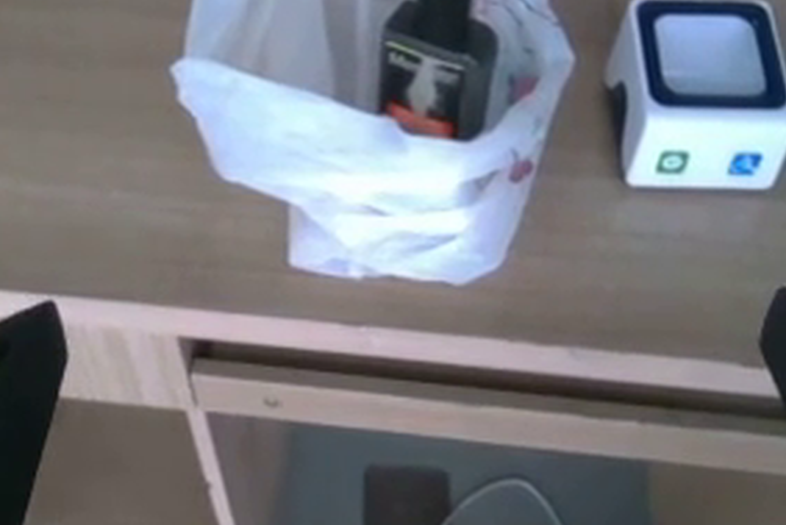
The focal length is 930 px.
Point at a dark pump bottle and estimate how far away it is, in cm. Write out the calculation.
Position in the image: (440, 45)
Opposite edges: (382, 39), (491, 55)
Apparent span = √((491 - 382)² + (55 - 39)²) = 110 px
True span ≈ 6.4 cm
Distance = focal length × true span / apparent span = 930 × 6.4 / 110 = 54.1 cm
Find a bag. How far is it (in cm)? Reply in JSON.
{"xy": [401, 198], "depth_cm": 47.2}
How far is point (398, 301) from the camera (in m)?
0.543
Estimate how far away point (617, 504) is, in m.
1.247
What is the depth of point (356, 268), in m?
0.544
